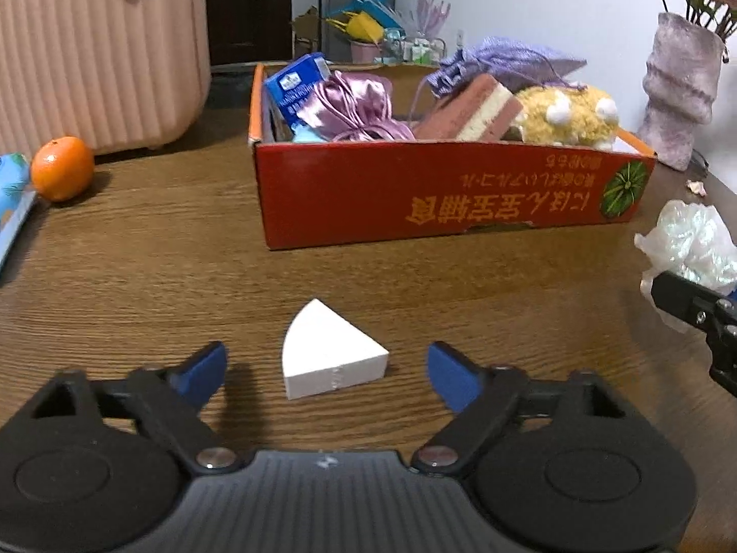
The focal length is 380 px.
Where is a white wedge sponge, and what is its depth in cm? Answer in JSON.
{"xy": [330, 356], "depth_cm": 15.0}
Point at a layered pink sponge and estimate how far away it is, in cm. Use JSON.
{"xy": [473, 110], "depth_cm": 21.0}
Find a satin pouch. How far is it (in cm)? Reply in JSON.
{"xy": [356, 107], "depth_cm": 24.5}
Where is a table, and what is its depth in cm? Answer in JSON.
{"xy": [153, 260], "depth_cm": 22.6}
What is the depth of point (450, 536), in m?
0.040
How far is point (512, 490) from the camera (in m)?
0.047
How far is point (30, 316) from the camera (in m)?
0.183
